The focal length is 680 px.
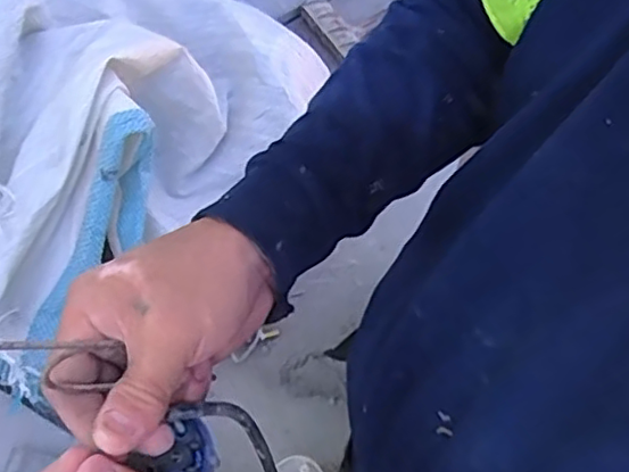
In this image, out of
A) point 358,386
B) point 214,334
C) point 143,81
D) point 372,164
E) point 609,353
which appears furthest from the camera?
point 143,81

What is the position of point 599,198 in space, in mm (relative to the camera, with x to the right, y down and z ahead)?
(97, -13, 244)

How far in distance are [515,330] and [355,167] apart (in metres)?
0.109

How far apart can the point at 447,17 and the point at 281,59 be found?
24.8cm

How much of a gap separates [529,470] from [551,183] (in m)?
0.105

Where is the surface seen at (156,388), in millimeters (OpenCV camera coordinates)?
(-66, 63, 281)

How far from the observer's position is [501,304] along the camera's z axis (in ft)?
0.992

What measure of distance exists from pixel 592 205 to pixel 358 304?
1.248 feet

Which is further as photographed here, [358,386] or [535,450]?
[358,386]

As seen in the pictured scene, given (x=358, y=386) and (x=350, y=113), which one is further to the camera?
(x=358, y=386)

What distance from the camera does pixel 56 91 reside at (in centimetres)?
49.0

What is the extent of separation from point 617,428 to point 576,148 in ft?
0.304

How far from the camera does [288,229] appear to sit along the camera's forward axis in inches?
12.57

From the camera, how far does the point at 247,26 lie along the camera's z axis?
588 millimetres

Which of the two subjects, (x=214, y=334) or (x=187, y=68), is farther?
(x=187, y=68)

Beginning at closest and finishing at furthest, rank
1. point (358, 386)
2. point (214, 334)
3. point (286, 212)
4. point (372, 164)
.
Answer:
point (214, 334), point (286, 212), point (372, 164), point (358, 386)

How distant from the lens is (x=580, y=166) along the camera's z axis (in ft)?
0.815

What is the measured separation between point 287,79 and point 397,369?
303 mm

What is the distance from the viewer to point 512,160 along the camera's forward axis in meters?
0.294

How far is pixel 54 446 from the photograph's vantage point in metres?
0.517

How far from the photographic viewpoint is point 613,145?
0.234 metres

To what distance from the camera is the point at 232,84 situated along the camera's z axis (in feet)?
1.963

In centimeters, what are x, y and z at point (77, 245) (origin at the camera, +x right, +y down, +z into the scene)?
(-17.9, 0.7, 50.0)
